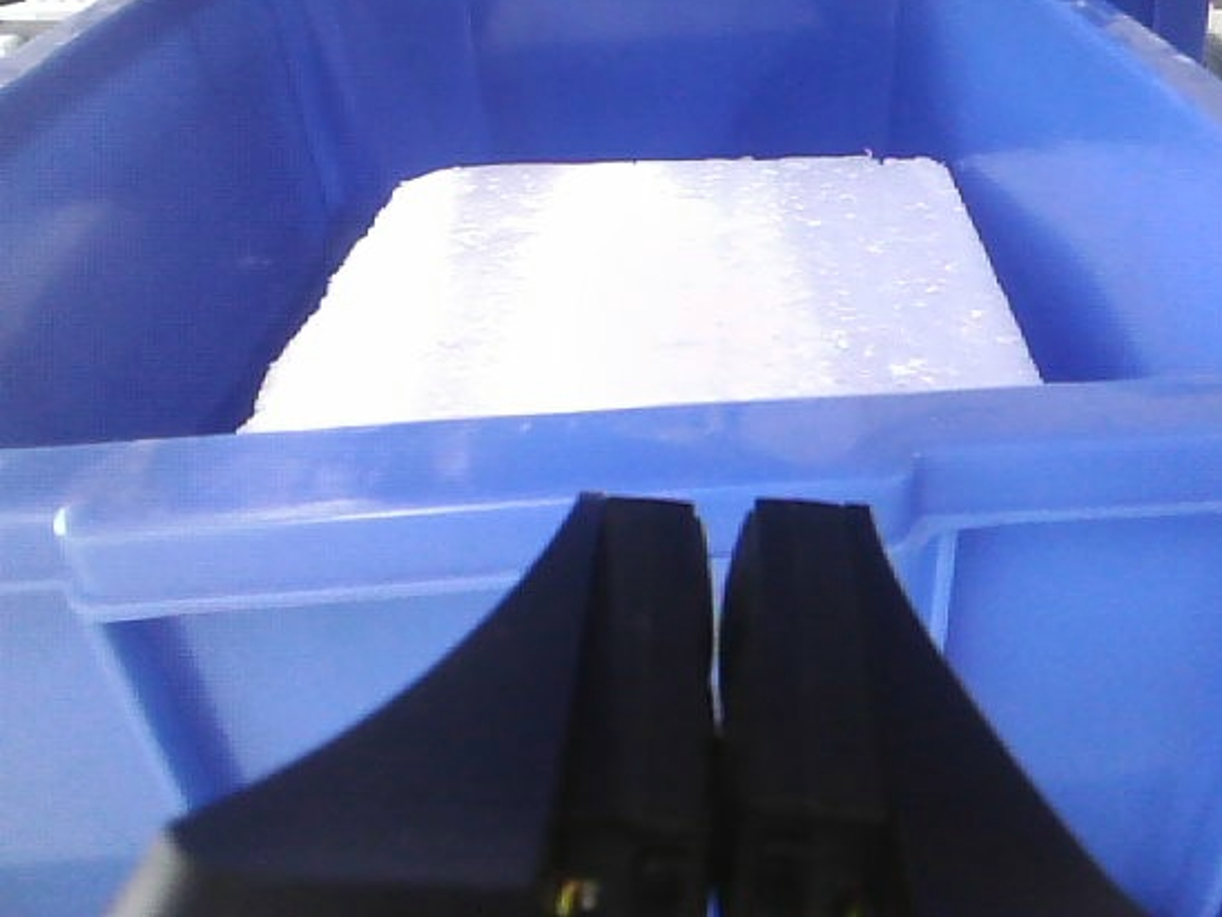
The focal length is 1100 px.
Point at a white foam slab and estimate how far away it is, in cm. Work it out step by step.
Position in the image: (647, 291)
Endpoints: (318, 302), (988, 261)
Apparent size = sqrt((988 - 318)^2 + (302 - 261)^2) = 671 px
Real size: about 24.6 cm
Distance = focal length * real size / apparent size = 1100 * 24.6 / 671 = 40.3 cm
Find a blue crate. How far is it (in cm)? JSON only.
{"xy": [739, 471], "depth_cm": 15.7}
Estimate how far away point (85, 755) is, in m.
0.20
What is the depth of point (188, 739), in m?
0.19
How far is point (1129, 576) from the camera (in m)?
0.19
